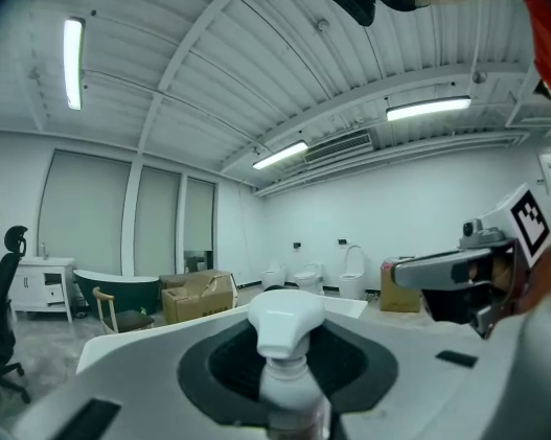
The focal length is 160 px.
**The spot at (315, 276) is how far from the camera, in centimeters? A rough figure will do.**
291

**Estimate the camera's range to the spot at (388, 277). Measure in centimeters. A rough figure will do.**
181

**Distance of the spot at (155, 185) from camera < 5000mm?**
Yes

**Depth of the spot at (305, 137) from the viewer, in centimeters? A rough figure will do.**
262

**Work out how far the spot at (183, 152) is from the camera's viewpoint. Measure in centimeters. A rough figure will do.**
285

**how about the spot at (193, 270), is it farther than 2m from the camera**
Yes

